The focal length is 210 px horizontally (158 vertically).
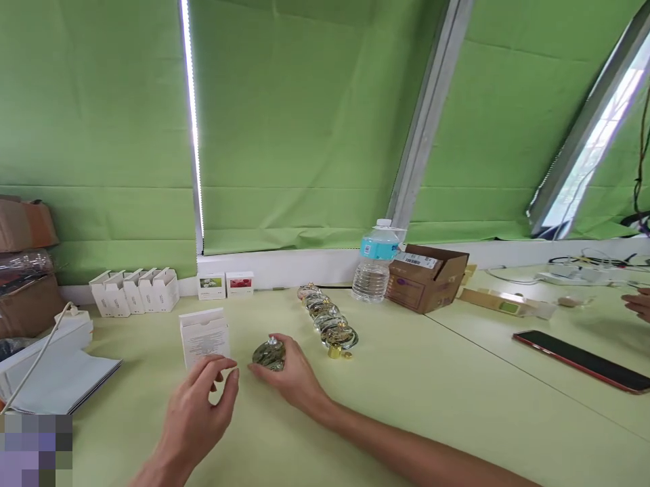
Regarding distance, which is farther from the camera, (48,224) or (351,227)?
(351,227)

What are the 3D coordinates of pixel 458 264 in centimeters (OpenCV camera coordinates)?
(32.2, 7.2, 69.2)

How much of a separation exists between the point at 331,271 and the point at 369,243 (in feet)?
0.701

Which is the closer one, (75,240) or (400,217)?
(75,240)

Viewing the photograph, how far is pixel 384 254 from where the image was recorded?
0.624 metres

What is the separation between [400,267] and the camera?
0.693 meters

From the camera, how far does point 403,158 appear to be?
81.5 cm

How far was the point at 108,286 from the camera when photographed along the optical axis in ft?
1.235

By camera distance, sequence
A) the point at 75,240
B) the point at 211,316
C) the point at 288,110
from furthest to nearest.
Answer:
1. the point at 288,110
2. the point at 75,240
3. the point at 211,316

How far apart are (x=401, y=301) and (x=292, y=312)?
31.8cm

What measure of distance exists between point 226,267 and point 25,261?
447 millimetres

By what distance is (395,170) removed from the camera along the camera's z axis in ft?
2.759

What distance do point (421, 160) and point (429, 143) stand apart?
0.213ft

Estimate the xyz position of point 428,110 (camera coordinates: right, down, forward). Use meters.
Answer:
(0.285, -0.520, 0.744)

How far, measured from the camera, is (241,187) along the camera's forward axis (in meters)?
0.628

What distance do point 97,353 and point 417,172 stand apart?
108.5 cm

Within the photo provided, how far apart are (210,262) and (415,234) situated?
2.777 feet

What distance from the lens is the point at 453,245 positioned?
1.111 metres

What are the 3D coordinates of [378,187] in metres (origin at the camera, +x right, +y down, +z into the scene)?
(0.173, -0.262, 0.847)

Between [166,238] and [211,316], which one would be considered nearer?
[211,316]

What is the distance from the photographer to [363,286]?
0.691 meters

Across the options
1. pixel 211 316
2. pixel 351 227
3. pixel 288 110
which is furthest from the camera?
pixel 351 227

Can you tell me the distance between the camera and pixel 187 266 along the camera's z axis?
0.517 m
